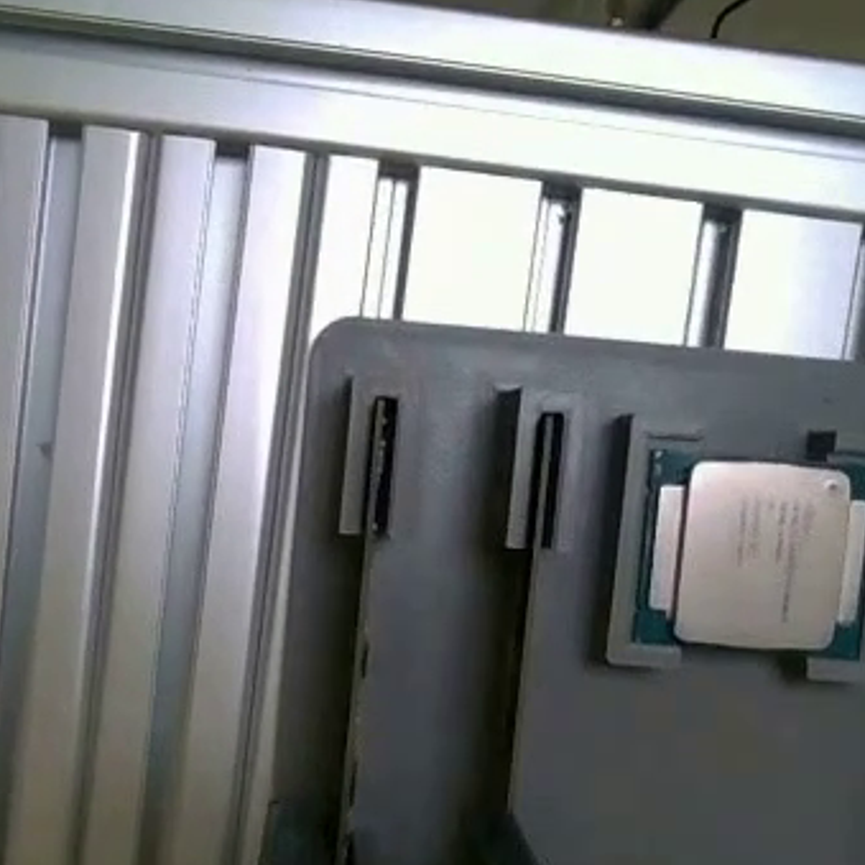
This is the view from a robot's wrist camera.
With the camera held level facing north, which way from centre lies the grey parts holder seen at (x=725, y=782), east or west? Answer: East
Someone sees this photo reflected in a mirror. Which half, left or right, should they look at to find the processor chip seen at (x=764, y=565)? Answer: Left
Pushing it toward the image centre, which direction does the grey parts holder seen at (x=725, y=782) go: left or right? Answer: Left
